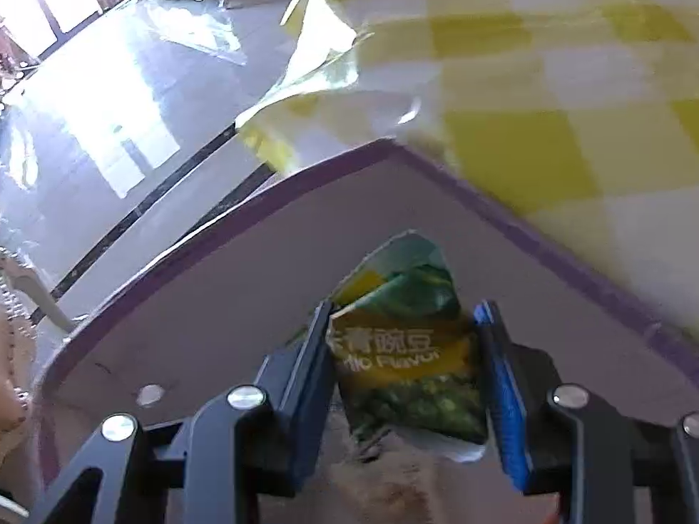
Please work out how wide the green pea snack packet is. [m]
Best guess: 0.034 metres.

